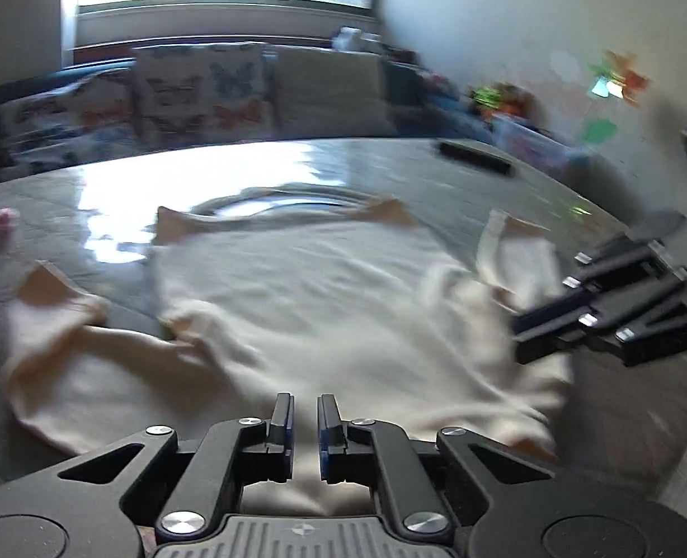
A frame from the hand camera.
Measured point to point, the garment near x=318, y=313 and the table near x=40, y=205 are 15.2 inches apart.
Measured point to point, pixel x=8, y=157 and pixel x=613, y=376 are 72.6 inches apart.
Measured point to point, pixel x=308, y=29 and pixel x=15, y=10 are 72.9 inches apart.
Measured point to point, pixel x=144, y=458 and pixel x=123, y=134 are 68.5 inches apart.
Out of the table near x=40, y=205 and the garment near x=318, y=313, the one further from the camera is the table.
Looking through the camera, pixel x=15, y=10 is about 43.7 inches away.
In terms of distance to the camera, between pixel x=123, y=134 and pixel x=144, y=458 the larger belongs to pixel x=123, y=134.
